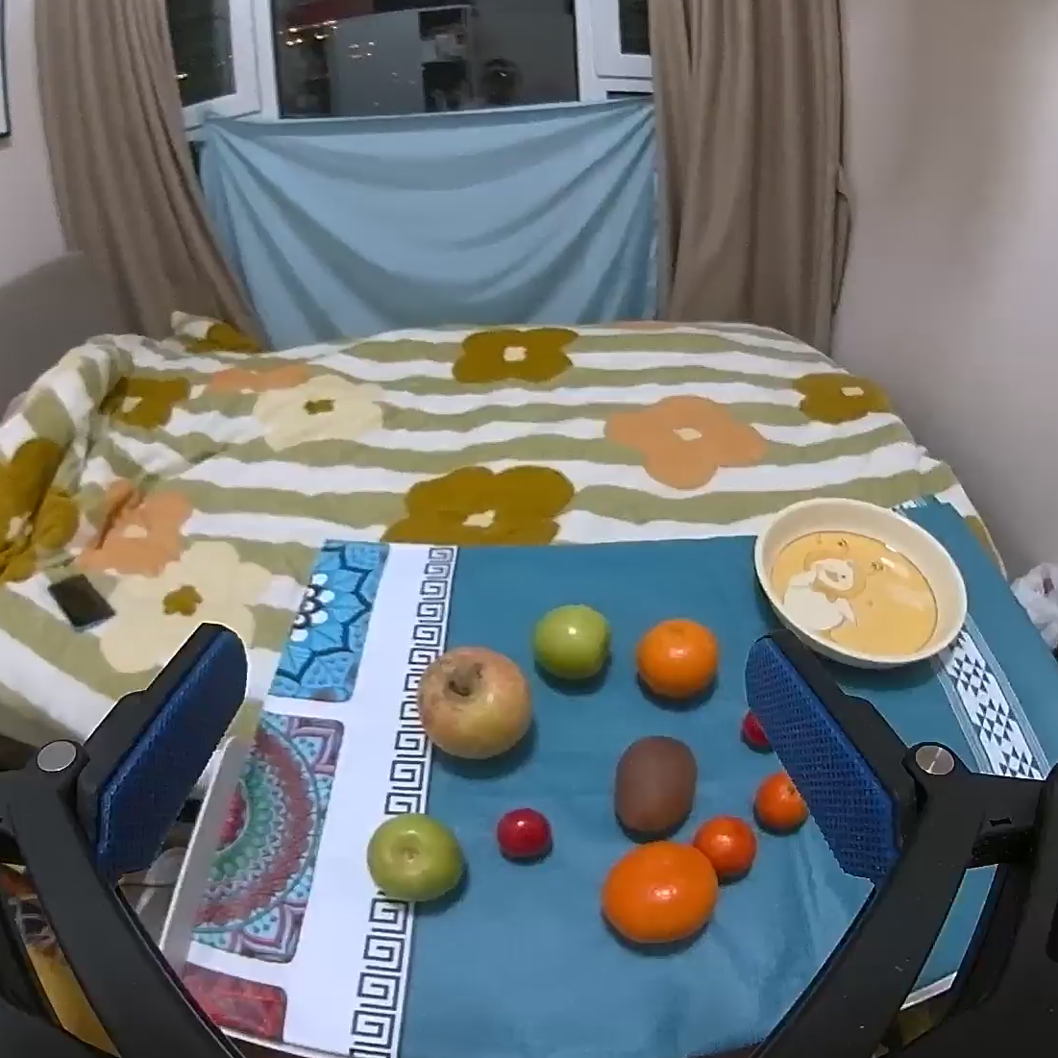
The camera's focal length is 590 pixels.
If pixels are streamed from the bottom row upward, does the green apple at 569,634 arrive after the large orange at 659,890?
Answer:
yes
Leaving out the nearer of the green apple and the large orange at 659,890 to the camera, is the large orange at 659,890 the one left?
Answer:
no
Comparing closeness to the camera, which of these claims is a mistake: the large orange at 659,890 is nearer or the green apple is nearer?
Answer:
the green apple is nearer
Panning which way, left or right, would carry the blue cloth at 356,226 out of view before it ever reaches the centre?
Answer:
right
